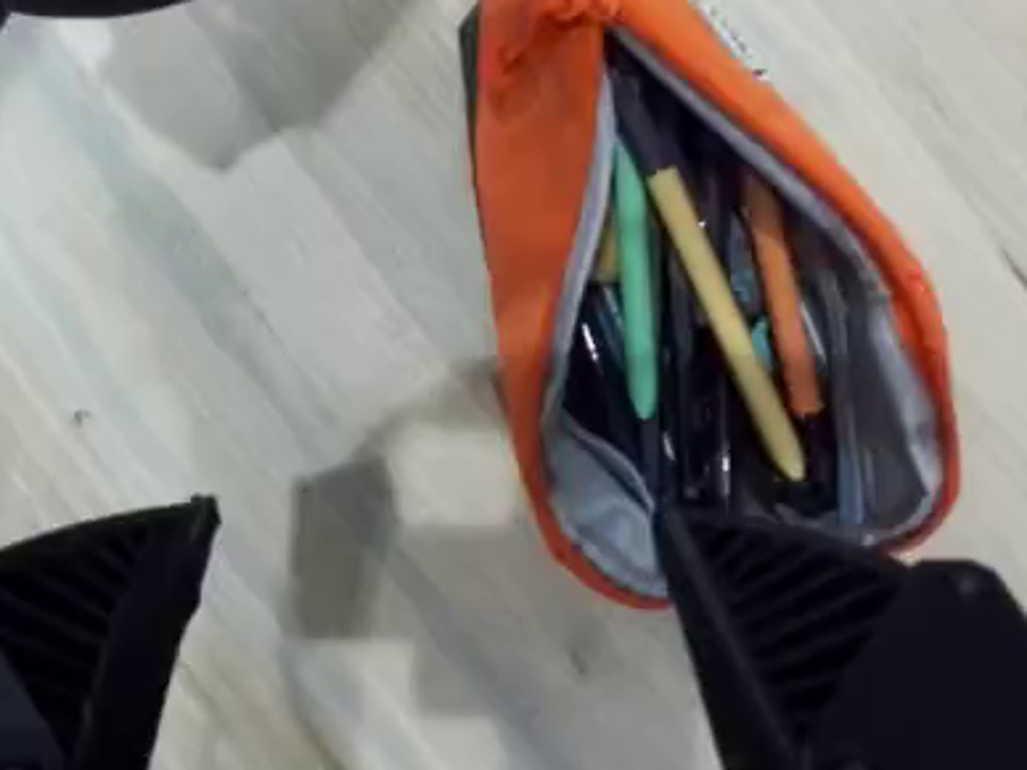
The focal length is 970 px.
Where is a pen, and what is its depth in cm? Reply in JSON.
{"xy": [668, 194], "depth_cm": 30.4}
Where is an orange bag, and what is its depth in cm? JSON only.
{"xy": [721, 91], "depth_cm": 26.8}
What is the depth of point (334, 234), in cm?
37.2
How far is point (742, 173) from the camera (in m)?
0.319
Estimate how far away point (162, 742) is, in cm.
39.6
